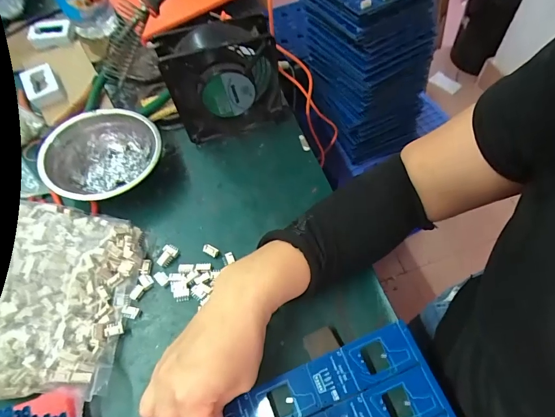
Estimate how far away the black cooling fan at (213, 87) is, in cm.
41.1
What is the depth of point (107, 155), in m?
0.39
